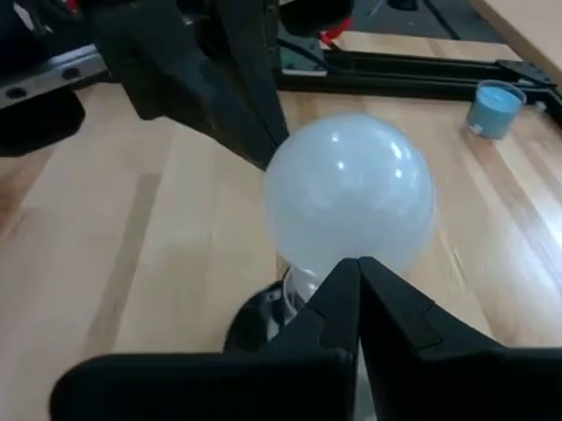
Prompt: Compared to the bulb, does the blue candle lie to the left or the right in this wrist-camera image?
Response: right

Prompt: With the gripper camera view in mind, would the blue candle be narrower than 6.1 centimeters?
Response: yes

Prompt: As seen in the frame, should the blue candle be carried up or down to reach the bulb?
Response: down

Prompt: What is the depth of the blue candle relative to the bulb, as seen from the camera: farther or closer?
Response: farther

